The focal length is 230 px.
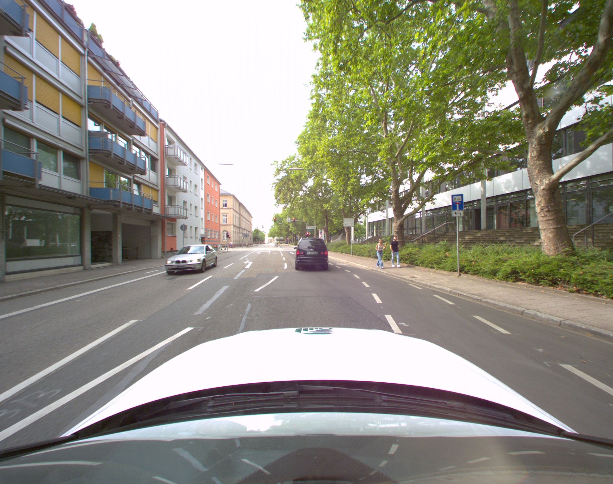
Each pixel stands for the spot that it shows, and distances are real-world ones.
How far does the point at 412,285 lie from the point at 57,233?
17.4m

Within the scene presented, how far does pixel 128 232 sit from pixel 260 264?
13473 millimetres

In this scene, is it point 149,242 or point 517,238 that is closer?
point 517,238

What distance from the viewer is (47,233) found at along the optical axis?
39.3 ft

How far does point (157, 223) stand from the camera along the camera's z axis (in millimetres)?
20122

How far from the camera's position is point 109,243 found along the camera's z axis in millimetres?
14828

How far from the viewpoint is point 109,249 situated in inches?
585

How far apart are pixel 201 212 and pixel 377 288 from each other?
1252 inches

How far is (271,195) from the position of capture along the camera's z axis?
3451 centimetres

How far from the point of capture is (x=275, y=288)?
7.45 meters

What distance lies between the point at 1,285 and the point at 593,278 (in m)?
18.0

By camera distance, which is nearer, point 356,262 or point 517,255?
point 517,255

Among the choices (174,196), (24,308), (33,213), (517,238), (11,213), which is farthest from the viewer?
(174,196)

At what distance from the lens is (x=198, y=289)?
7.39 meters

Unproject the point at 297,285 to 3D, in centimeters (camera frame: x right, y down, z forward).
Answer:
(-44, 152, 780)

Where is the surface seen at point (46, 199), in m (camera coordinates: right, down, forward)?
(-11.81, -1.80, 10.24)

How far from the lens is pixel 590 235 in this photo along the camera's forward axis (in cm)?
1089

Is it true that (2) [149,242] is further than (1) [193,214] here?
No

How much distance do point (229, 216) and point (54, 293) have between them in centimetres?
5382

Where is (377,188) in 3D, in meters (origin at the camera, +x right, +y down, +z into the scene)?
(4.79, -3.71, 16.54)

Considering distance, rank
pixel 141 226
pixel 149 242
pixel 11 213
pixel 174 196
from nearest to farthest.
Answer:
pixel 11 213 → pixel 141 226 → pixel 149 242 → pixel 174 196

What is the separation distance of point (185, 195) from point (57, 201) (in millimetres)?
15808

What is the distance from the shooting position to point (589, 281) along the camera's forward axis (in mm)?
5578
